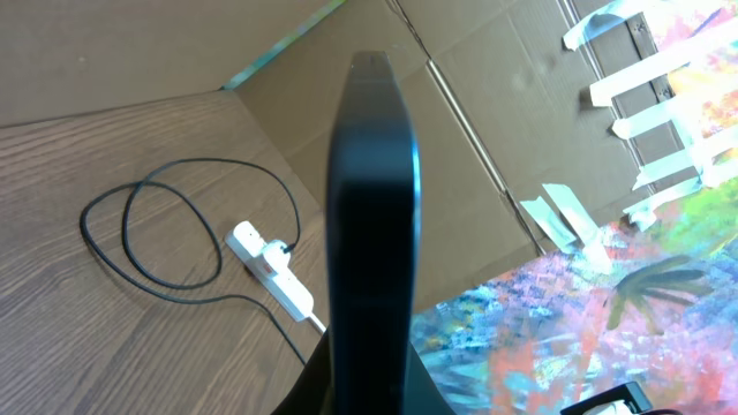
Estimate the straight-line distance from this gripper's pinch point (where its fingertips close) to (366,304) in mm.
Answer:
48

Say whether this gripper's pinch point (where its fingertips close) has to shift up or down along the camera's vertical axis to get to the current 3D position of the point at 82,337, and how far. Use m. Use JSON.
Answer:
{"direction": "down", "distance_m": 0.097}

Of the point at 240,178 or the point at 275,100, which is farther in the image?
the point at 275,100

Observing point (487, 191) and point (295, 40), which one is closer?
point (295, 40)

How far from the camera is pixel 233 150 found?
800 mm

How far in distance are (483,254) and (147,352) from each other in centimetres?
84.0

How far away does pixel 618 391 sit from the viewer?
15.46 inches

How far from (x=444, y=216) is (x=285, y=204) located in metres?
0.421

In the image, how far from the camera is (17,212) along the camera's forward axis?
0.384 meters

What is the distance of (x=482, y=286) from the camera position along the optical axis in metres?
1.096

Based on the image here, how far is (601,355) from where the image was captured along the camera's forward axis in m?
1.143

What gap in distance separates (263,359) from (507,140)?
731 mm

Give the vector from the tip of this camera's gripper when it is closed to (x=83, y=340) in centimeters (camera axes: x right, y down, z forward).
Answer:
(-28.8, 10.0, 27.9)

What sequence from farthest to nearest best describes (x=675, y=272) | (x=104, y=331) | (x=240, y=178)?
1. (x=675, y=272)
2. (x=240, y=178)
3. (x=104, y=331)

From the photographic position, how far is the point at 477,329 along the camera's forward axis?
114.9cm

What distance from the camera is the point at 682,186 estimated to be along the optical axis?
0.923 meters

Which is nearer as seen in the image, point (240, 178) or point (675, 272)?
point (240, 178)

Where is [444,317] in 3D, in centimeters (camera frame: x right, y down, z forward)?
(22.7, 33.5, 114.6)

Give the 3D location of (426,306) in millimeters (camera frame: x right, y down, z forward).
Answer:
(166, 292, 1119)

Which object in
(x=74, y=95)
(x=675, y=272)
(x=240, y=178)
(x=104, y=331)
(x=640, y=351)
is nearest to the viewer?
(x=104, y=331)

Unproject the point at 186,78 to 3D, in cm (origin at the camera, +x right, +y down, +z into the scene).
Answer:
(-33.4, -23.5, 67.6)

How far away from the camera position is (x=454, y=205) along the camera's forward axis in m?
0.996

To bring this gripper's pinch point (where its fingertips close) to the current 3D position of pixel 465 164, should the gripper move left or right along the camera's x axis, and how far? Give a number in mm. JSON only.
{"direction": "right", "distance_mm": 242}

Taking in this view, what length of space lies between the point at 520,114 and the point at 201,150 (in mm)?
716

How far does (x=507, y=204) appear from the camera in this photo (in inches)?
38.62

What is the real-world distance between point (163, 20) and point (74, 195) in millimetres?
237

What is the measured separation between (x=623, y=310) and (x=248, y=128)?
3.779 feet
